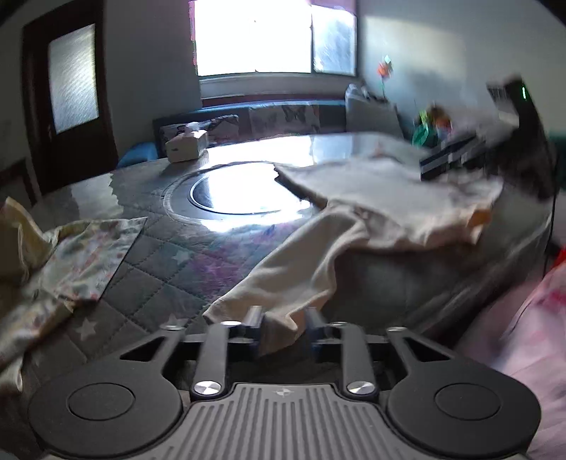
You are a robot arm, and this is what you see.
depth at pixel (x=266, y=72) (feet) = 8
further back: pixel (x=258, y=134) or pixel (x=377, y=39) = pixel (x=377, y=39)
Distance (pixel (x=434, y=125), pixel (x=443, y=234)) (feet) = 8
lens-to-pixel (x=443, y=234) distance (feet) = 1
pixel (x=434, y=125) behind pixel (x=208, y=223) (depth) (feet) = 5
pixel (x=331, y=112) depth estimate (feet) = 7
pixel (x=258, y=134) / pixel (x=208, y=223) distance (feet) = 6
